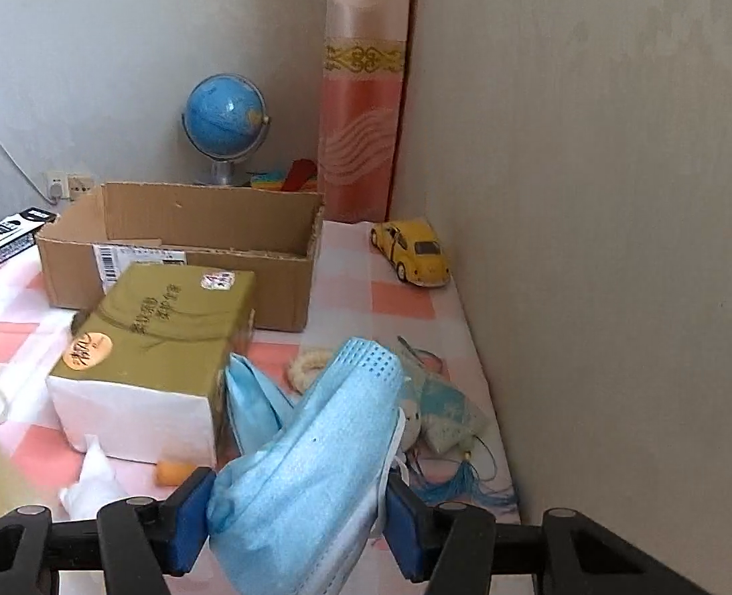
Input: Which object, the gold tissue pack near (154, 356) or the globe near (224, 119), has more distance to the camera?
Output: I think the globe.
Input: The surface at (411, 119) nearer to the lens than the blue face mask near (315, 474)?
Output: No
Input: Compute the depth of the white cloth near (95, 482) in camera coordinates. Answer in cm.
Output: The depth is 23.2 cm.
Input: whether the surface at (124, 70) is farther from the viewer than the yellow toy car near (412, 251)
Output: Yes
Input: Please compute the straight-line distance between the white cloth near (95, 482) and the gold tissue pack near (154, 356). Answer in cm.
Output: That's roughly 8.0 cm.
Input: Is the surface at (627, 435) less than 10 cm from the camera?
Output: No
